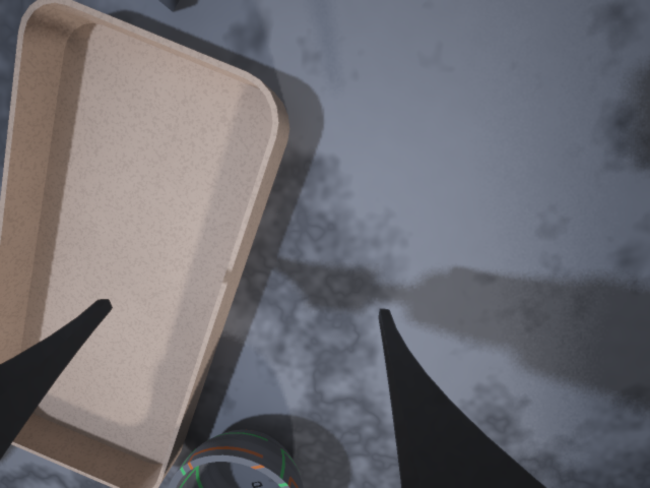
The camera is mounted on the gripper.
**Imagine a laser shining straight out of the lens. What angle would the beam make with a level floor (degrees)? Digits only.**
75

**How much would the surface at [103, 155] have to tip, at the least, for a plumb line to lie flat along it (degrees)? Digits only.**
90

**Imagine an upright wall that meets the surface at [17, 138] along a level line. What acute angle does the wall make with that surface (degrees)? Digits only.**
1

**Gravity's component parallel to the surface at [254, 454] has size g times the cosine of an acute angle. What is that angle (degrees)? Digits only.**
4

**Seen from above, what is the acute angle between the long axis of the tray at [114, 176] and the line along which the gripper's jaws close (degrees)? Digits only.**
70

